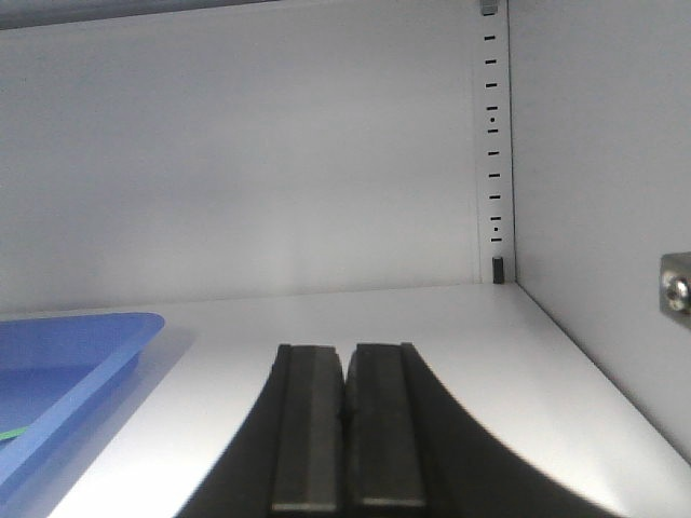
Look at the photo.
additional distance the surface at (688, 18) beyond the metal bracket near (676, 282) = 7.9 cm
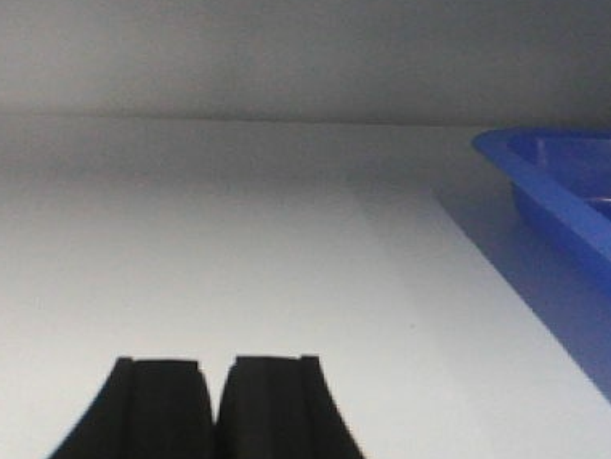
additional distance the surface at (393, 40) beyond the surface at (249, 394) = 40.1 cm
